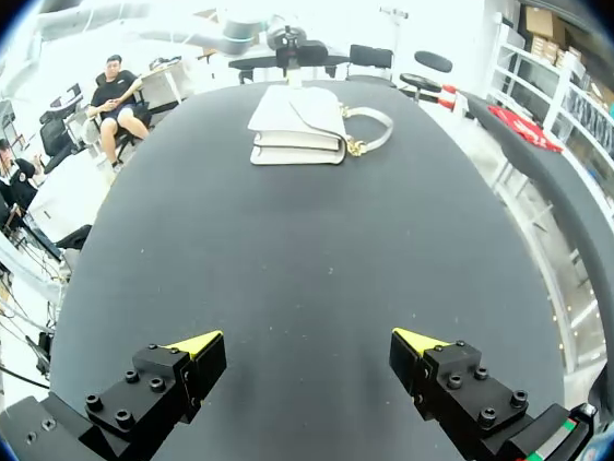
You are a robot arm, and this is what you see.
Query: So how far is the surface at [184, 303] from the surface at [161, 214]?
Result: 140 mm
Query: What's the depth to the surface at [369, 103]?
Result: 505 mm
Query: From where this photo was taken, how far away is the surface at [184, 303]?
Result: 193 mm
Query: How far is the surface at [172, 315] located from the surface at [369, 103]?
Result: 588 mm
